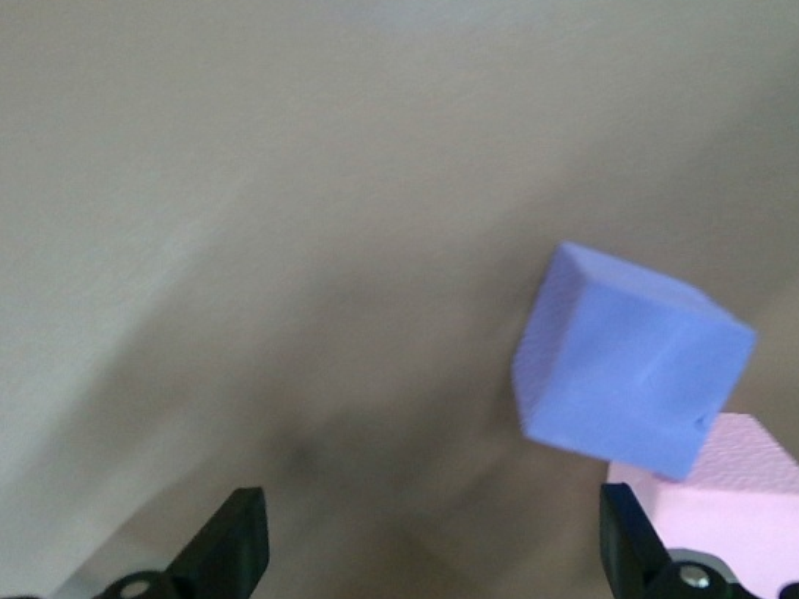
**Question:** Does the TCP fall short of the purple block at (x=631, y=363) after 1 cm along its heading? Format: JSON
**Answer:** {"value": true}

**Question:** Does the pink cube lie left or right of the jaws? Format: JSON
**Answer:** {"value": "right"}

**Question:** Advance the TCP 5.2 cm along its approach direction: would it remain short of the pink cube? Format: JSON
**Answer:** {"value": false}

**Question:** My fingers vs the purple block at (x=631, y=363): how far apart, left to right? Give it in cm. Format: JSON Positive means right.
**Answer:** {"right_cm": 6.1}

